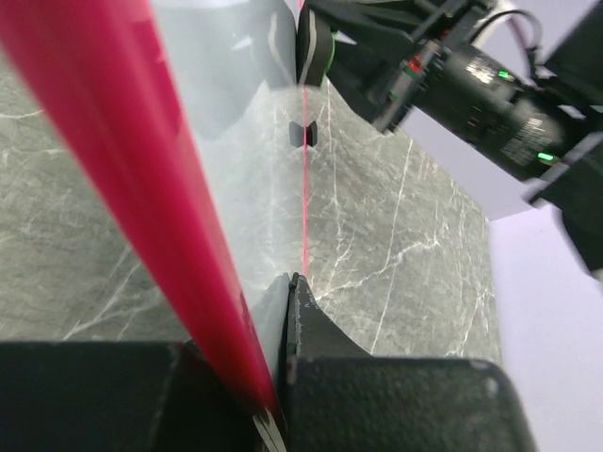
Prompt: I'd like to know the distance between the spot at (516, 165) and the spot at (568, 200). (in mm)
Response: approximately 44 millimeters

Prompt: Tell me the distance from the viewpoint to the spot at (351, 99). (in mm)
Response: approximately 283 millimeters

Prompt: For the spot at (568, 200) and the spot at (548, 280), whose distance to the camera is larger?
Response: the spot at (548, 280)

Prompt: Which of the spot at (516, 165) or the spot at (527, 242) is the shorter distance from the camera?
Response: the spot at (516, 165)

